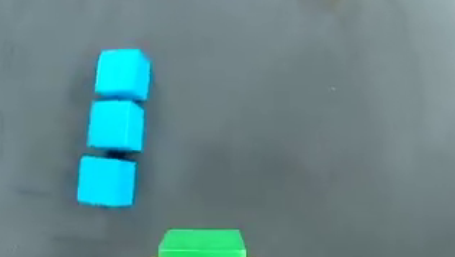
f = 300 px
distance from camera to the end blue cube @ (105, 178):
190 mm
